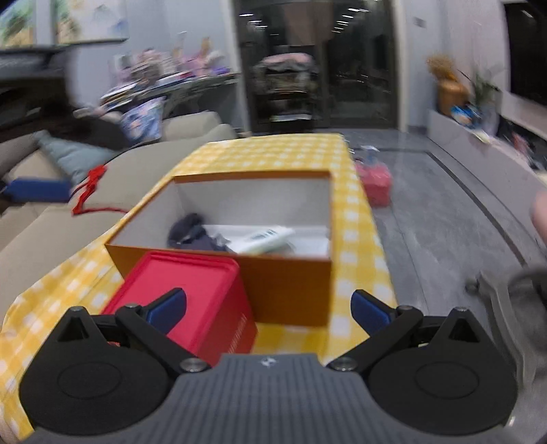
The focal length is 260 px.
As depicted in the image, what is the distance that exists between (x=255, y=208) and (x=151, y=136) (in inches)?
43.60

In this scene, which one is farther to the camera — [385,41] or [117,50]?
[385,41]

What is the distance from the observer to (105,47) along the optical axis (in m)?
1.22

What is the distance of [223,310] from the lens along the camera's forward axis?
0.20 m

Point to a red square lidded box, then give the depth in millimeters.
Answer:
[205,290], 214 millimeters

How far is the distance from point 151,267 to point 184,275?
0.04 meters

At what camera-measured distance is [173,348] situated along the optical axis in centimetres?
6.7

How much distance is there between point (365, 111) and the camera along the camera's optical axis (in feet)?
7.90

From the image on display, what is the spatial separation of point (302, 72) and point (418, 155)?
49.10 inches

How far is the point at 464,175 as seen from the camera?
1377 millimetres

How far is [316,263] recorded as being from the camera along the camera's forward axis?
0.23 m

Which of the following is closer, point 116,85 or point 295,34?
point 116,85

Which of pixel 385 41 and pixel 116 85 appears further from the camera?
pixel 385 41

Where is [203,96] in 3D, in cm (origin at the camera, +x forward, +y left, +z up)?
(234.9, 69.1, 139.5)

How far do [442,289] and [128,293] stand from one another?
0.91 m

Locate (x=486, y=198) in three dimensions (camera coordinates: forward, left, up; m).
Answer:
(1.116, -1.296, 0.189)

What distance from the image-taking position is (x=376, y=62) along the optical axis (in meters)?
2.04

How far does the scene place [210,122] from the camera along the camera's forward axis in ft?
4.41
